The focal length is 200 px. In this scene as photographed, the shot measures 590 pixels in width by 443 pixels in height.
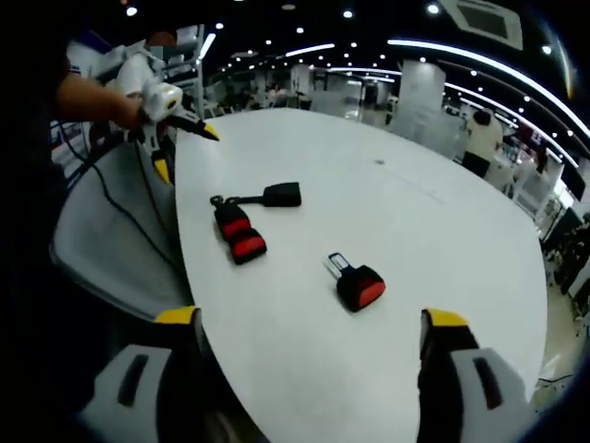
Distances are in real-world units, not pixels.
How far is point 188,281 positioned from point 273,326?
13.8 centimetres

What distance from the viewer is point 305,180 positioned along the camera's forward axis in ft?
1.524

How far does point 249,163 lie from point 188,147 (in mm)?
464

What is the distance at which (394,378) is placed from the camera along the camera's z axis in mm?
145

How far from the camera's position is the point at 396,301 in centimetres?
22.4

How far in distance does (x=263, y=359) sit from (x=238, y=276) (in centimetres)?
11.8

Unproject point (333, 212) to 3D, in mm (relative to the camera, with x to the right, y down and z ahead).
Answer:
(61, -25, 366)

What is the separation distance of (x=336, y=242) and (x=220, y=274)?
18.1 cm

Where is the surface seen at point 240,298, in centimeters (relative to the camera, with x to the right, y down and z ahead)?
(-7.6, 9.1, 22.4)

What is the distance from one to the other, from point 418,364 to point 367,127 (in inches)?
51.21

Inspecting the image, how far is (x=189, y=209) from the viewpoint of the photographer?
362 millimetres

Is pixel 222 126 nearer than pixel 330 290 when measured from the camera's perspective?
No

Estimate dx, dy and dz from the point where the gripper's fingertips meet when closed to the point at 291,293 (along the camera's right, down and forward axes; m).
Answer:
(-0.016, 0.023, 0.110)

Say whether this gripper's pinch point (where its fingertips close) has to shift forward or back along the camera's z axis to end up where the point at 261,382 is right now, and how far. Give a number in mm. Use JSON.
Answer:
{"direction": "forward", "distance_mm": 21}

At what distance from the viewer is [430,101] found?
2827mm

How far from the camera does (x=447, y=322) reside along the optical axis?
68mm

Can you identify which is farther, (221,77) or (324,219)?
(221,77)

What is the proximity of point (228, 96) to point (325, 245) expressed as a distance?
5.705 meters

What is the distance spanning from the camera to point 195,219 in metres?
0.339

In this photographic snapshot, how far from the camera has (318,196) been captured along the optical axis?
1.349 feet

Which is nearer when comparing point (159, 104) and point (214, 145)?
point (159, 104)

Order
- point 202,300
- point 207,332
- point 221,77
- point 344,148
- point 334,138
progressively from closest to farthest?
point 207,332
point 202,300
point 344,148
point 334,138
point 221,77

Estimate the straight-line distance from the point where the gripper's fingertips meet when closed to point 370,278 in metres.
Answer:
0.122

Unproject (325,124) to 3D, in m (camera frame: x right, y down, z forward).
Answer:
(0.157, -0.640, 1.103)

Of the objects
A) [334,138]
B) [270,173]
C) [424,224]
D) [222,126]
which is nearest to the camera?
[424,224]

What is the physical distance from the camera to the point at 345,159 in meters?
0.602

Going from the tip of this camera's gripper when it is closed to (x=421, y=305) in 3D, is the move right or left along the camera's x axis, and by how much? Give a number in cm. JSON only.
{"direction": "right", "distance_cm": 16.3}
